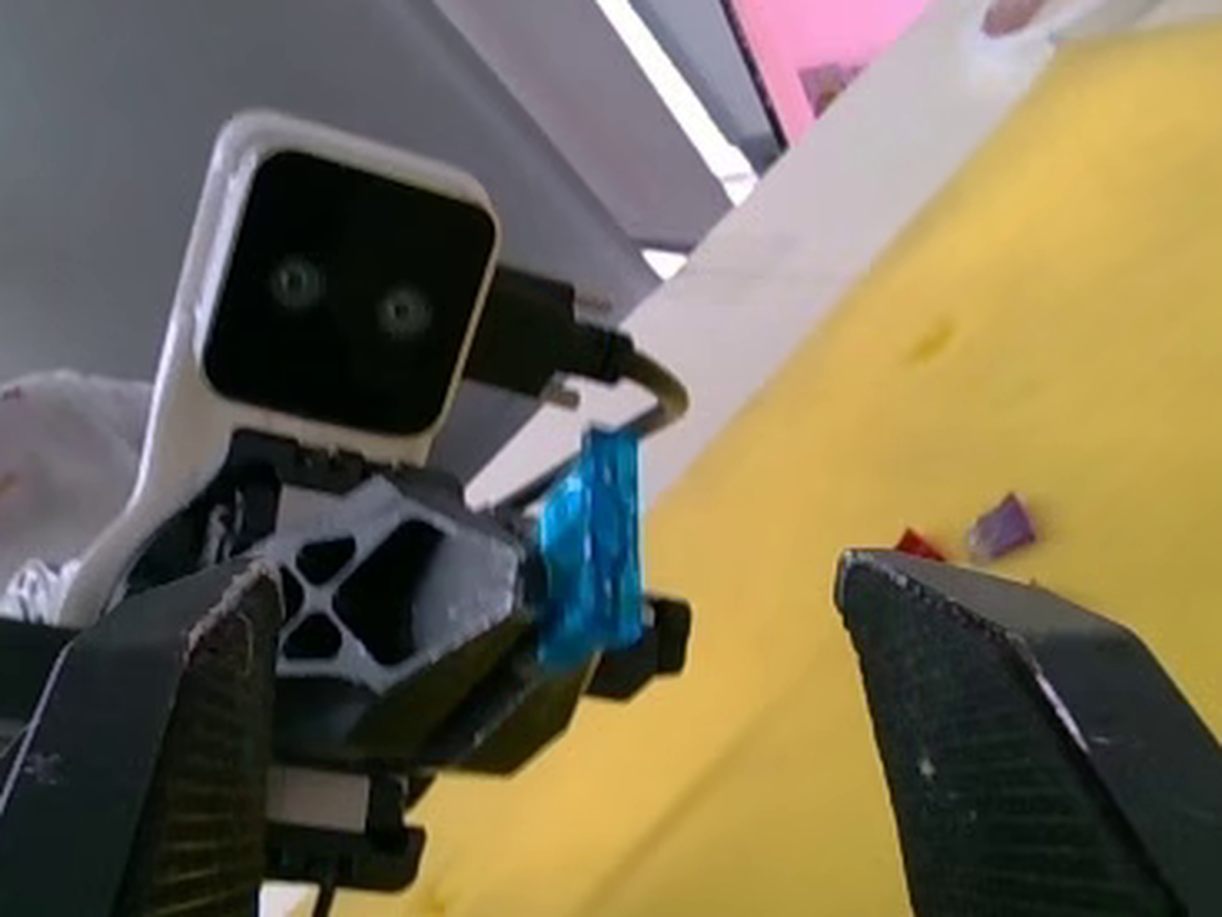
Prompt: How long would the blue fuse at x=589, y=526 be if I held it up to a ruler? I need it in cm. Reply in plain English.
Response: Looks like 1.9 cm.

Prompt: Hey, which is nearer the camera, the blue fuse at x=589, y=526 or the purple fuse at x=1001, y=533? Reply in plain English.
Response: The nearer one is the blue fuse.

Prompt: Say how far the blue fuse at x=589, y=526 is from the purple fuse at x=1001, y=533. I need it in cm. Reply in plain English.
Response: Roughly 29.2 cm in a straight line.

